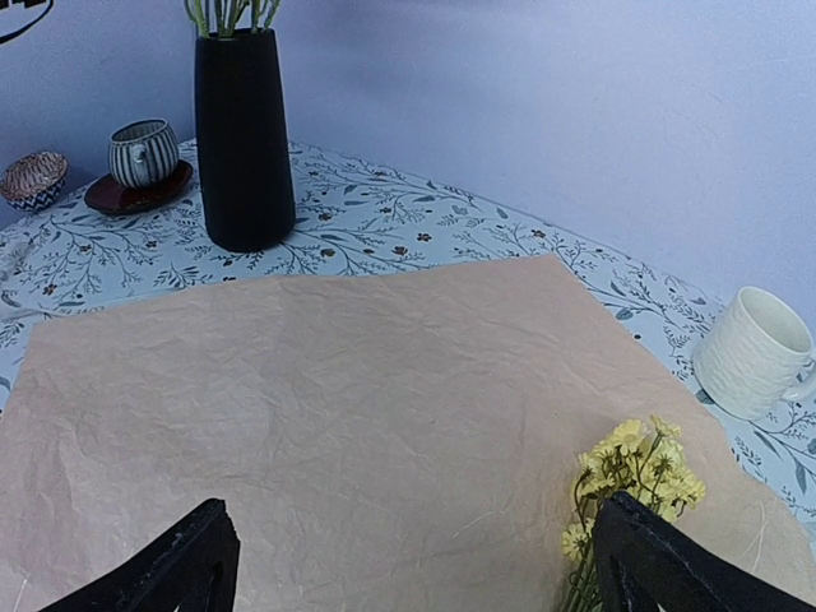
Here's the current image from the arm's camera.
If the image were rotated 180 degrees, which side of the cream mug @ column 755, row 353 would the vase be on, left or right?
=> Right.
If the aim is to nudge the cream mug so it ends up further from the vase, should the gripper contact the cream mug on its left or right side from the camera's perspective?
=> Left.
